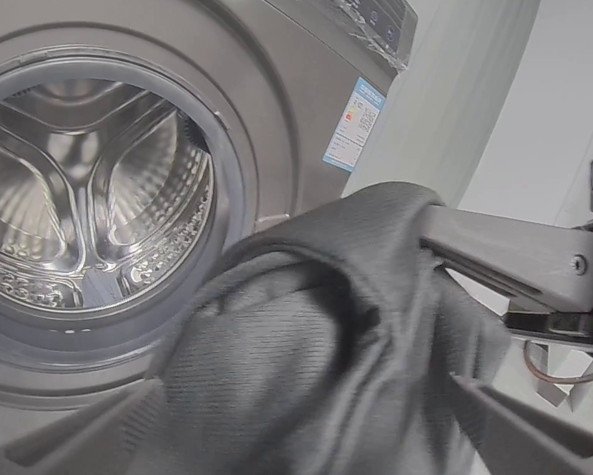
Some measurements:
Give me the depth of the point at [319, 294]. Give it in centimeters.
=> 8.9 cm
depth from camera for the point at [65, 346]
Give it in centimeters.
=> 30.6 cm
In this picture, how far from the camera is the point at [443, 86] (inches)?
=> 57.1 in
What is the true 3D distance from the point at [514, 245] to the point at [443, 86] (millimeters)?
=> 1694 mm
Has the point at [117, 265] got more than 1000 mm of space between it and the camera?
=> Nope
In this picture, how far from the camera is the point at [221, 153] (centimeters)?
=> 30.4 cm
